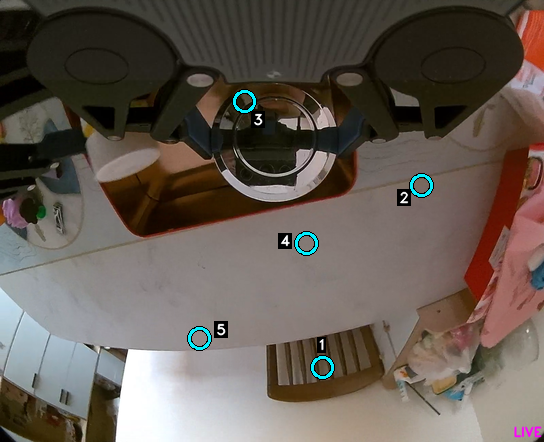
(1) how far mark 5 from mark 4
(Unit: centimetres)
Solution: 29.6
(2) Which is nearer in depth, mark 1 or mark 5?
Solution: mark 5
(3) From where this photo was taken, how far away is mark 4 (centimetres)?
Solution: 29.2
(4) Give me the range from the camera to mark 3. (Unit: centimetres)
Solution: 12.9
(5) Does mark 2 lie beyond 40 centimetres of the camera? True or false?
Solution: false
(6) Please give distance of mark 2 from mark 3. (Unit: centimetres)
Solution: 22.4
